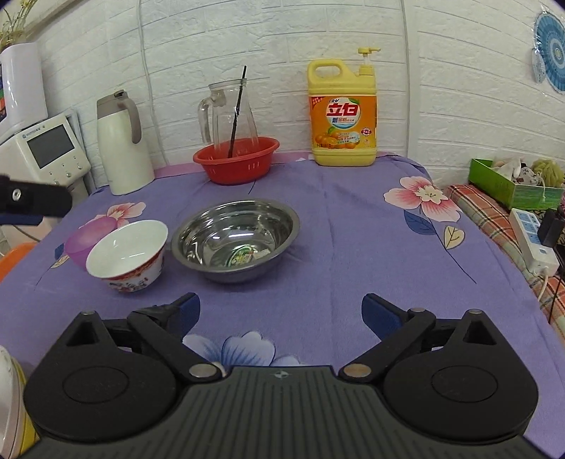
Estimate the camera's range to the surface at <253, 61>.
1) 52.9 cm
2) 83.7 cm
1
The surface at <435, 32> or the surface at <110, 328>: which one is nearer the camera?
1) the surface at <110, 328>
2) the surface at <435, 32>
1
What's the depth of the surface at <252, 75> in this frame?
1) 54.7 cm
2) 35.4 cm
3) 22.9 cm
1
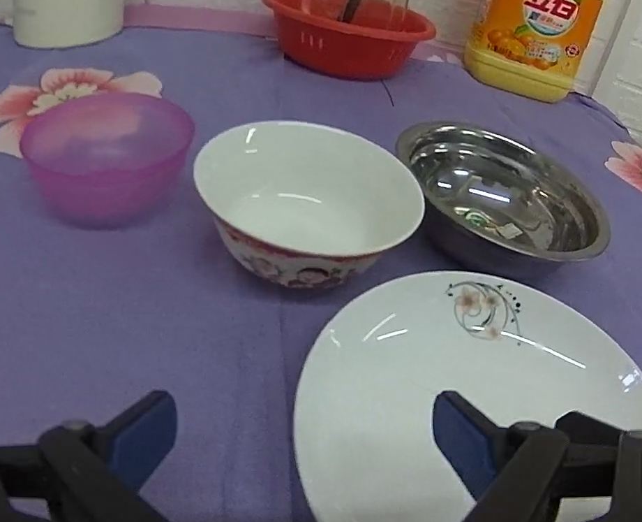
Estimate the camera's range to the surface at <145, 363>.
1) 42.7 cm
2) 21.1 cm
2
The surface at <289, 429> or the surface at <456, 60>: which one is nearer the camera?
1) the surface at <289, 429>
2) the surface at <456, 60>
1
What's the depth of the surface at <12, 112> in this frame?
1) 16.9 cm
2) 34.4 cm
2
